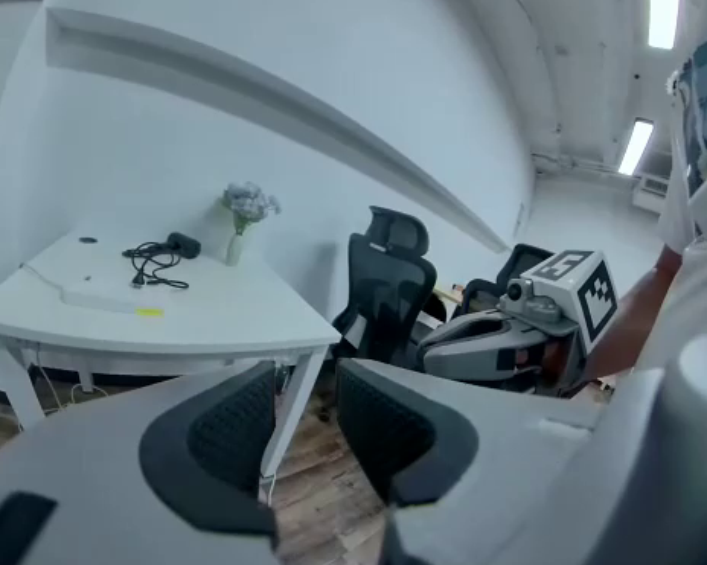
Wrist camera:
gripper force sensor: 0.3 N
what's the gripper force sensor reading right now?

it's reading 0.3 N.

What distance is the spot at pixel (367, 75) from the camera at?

856 mm.

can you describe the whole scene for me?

it's a fisheye view of a white room with a wood-look floor, with a white table on the left holding a vase of pale flowers, a black cable with a dark device and a white strip with a yellow label. black mesh-backed chairs stand near the wall, and on the right a person's arm is next to a grey device with black and white square markers on it. two dark gripper fingers reach in from the bottom.

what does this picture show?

a gripper's view of a white room with a table, some black chairs and a person's arm beside a device with printed markers.

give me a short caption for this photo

a gripper camera's view of a white table and black chairs in a bright room.

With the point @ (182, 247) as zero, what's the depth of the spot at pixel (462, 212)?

1435 mm.

